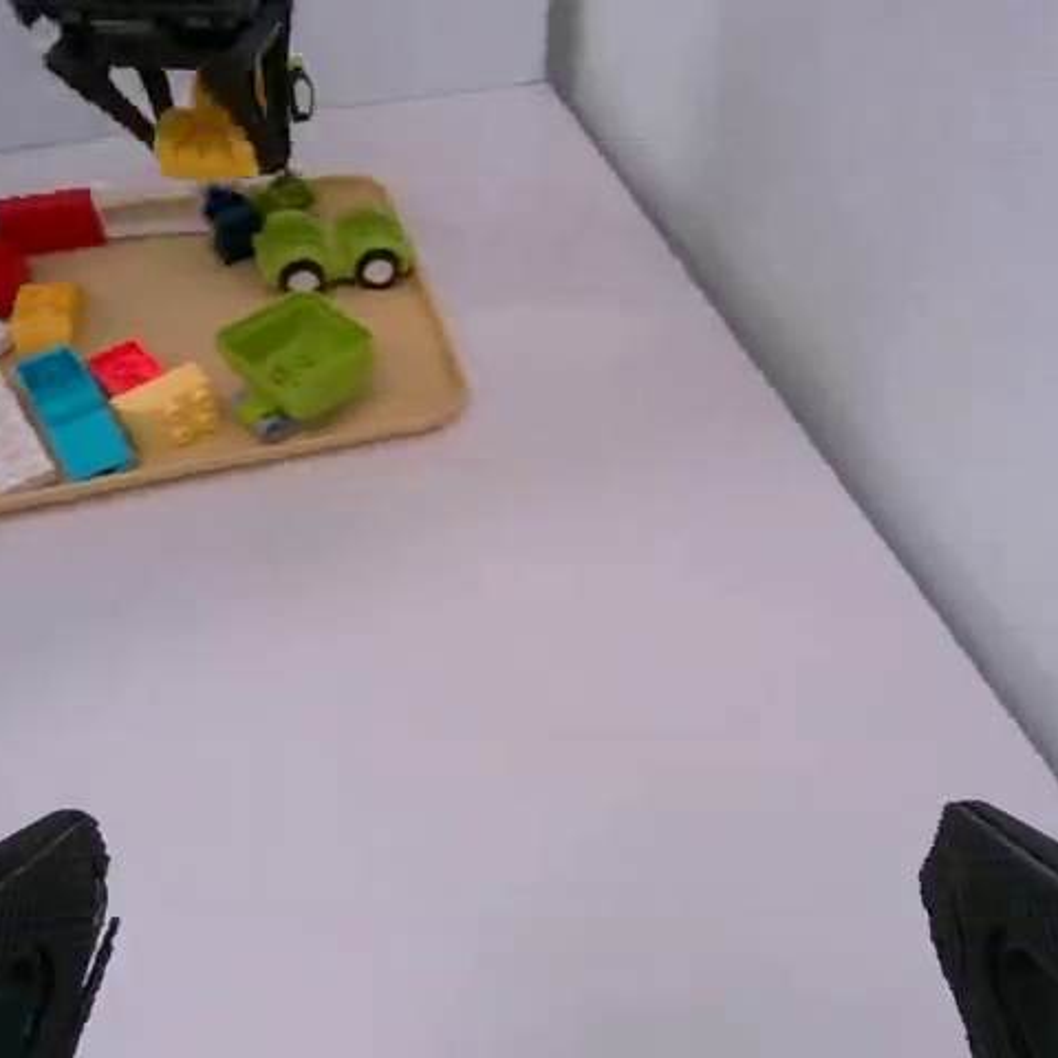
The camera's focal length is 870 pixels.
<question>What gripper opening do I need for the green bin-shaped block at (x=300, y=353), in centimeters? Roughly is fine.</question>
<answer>around 7 centimeters</answer>
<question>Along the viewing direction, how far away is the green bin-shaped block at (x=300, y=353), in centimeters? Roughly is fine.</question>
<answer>around 48 centimeters</answer>
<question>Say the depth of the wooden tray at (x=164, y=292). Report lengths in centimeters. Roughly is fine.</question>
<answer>around 56 centimeters</answer>
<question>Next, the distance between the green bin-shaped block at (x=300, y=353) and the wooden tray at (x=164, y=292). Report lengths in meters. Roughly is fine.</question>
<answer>around 0.14 meters</answer>
